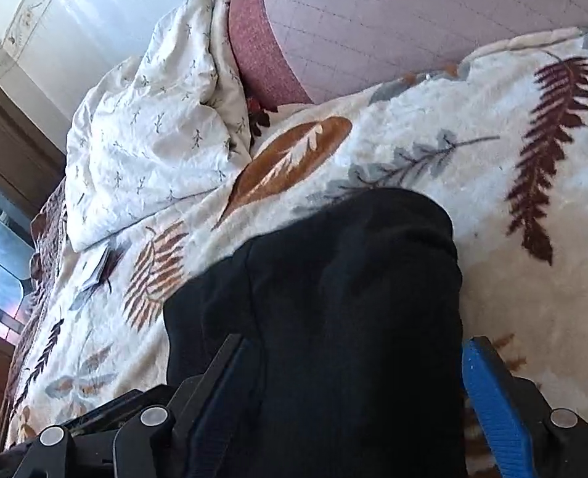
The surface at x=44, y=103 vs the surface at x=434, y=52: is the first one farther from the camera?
yes
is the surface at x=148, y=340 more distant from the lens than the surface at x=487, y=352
yes
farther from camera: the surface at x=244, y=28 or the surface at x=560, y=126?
the surface at x=244, y=28
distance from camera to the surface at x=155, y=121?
44.6 cm
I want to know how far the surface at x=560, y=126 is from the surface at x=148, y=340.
40.1 cm
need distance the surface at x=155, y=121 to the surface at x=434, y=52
34.5 cm
